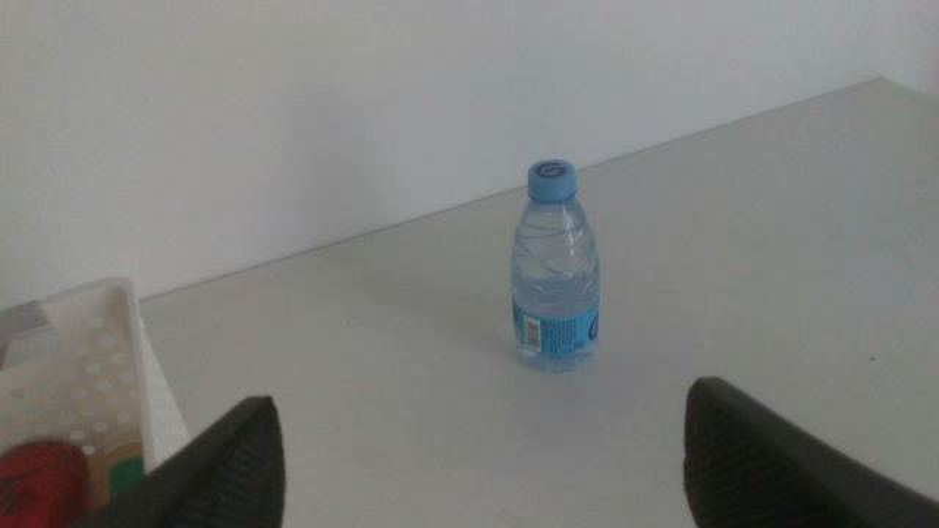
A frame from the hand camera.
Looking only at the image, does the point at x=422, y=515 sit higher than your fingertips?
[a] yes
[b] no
b
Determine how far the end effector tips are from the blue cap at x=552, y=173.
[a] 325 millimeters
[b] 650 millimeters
a
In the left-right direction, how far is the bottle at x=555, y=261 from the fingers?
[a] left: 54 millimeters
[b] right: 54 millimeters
b
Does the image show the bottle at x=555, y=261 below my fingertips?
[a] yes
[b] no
b
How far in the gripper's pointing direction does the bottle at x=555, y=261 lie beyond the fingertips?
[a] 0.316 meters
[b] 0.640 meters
a
